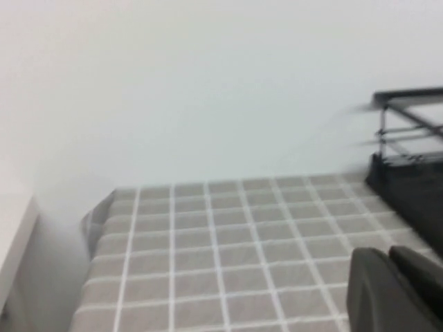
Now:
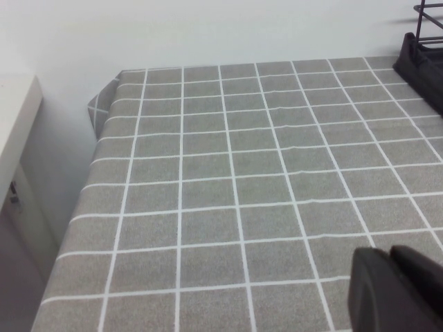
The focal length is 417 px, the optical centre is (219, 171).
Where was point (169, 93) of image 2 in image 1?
[160, 209]
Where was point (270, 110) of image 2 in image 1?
[255, 224]
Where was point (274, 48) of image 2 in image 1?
[256, 165]
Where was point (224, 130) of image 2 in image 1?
[213, 245]
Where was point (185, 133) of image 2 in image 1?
[175, 248]
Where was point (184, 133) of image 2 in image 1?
[175, 248]
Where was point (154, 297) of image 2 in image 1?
out of view
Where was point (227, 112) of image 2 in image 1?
[215, 227]
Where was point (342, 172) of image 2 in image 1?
[326, 288]
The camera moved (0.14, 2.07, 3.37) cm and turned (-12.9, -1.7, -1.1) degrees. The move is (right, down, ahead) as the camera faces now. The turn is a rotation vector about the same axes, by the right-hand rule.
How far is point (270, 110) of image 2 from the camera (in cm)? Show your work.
In image 1: (255, 224)
Lens distortion: small
With the camera's turn undone = (255, 224) rotated by (12.9, 1.7, 1.1) degrees = (267, 131)
Disparity in y = 131 - 110 = 21 px
Pixels from centre = 131 - 171 = -40 px
Depth = (focal length * move down - pixels from centre * move ahead) / disparity = (417 * 2.07 - (-40) * 3.37) / 21 = (863.19 - (-134.8)) / 21 = 997.99 / 21 = 47.5 cm
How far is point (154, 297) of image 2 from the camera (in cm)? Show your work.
In image 1: out of view, so can't triangulate
Estimated depth ~ 29.1 cm
